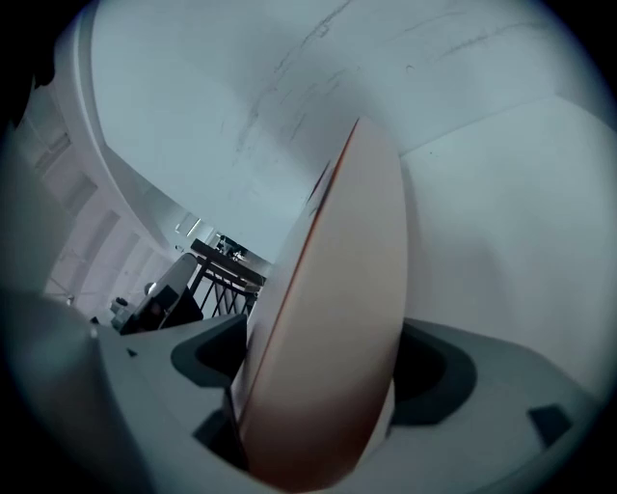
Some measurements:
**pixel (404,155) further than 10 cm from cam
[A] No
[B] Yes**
B

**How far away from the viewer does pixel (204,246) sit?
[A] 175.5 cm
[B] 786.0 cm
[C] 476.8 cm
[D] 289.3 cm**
A

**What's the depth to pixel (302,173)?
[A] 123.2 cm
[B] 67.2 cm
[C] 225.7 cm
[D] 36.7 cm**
D

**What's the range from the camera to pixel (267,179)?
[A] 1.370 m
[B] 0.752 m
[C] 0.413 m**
C

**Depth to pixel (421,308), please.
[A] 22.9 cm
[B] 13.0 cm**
B

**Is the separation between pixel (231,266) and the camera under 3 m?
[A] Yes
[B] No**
A

